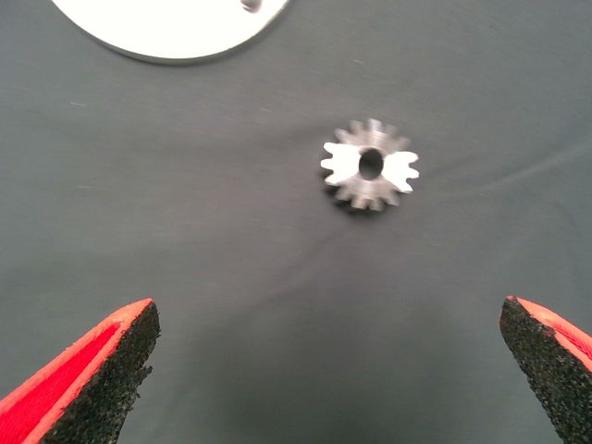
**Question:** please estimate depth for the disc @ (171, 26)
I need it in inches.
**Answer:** ~6.7 in

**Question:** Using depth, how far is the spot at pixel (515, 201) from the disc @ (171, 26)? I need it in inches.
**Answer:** ~7.7 in

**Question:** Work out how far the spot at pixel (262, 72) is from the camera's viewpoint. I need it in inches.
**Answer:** ~7.0 in

